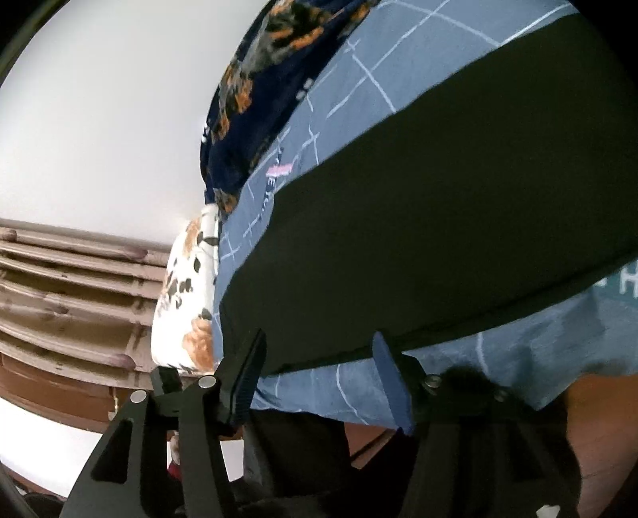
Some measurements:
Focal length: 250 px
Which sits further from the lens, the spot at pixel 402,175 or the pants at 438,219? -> The spot at pixel 402,175.
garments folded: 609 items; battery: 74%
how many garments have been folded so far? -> 609 items
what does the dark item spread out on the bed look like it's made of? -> some kind of fabric
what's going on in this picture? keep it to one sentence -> a dark piece of clothing is laid out on a bed with a patterned blue-grey sheet, with black gripper jaws in front and a curtain off to the side.
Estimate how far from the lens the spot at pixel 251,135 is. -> Approx. 44.6 cm.
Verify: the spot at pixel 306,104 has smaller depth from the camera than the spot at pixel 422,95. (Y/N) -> N.
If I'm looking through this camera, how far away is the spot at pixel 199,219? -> Approx. 81.1 cm.
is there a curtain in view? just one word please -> yes
